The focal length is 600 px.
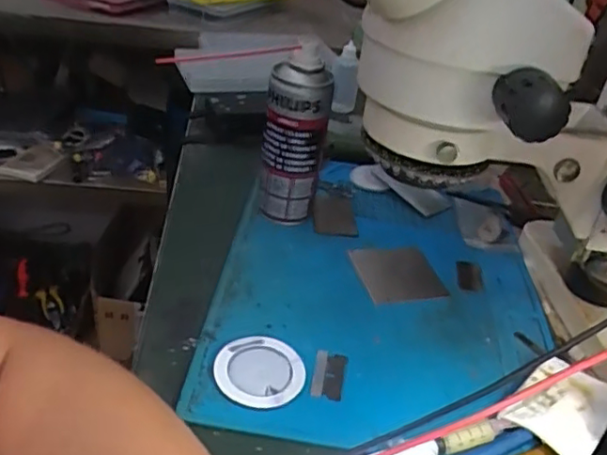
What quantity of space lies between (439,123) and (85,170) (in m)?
0.82

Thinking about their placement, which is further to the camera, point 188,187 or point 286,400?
point 188,187

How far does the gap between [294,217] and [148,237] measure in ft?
2.69

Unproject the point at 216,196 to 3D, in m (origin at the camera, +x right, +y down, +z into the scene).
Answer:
(-0.094, -0.033, 0.652)

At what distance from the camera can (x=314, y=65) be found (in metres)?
0.45

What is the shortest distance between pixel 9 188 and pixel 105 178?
0.529ft

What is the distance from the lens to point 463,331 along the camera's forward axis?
17.12 inches

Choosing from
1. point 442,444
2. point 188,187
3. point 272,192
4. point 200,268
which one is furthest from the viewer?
point 188,187

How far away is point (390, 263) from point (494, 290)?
86 millimetres

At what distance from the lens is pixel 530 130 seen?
0.30 metres

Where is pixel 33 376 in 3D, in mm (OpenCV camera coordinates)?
(-123, 68, 273)

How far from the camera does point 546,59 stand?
1.021 ft

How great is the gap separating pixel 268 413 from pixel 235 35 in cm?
60.6

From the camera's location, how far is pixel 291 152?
1.564 ft

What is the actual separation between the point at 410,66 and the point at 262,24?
557 mm

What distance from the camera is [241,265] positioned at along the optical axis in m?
0.46

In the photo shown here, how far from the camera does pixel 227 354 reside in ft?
1.26

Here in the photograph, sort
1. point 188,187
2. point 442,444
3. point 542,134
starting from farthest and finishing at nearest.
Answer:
point 188,187, point 442,444, point 542,134

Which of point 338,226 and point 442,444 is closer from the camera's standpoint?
point 442,444

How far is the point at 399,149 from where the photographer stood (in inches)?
14.18

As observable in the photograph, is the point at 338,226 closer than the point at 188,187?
Yes

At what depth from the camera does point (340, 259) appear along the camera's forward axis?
486 mm

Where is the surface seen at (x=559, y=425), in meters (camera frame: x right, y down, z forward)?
(0.154, 0.119, 0.361)
